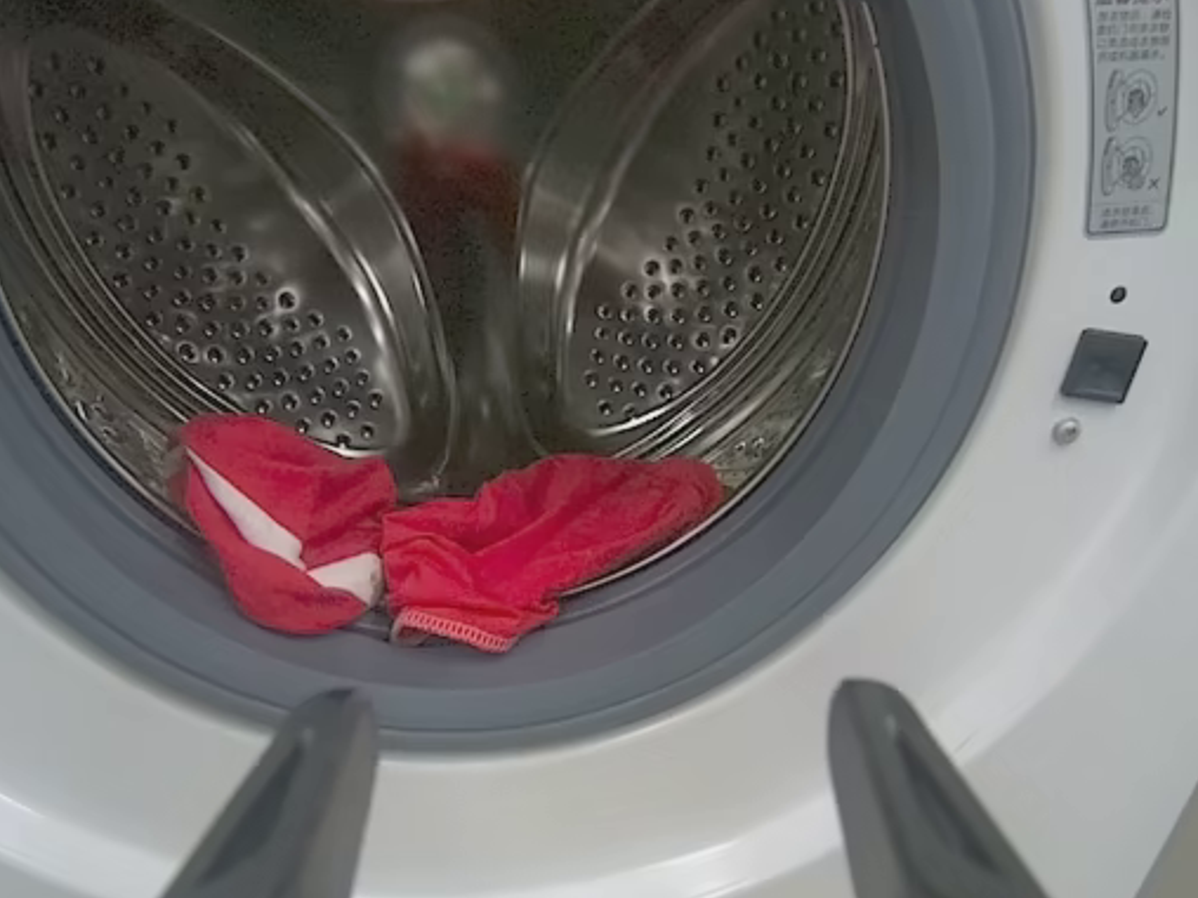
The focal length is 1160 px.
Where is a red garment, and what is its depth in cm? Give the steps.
Position in the image: (560, 519)
Endpoints: (393, 600), (720, 485)
Span in pixels = sqrt((720 - 393)^2 + (600 - 485)^2) = 347 px
Real span: about 13.5 cm
Distance from the camera = focal length * real span / span in pixels = 1160 * 13.5 / 347 = 45.1 cm
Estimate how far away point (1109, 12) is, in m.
0.296
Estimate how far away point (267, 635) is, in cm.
40.3
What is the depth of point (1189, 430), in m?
0.355
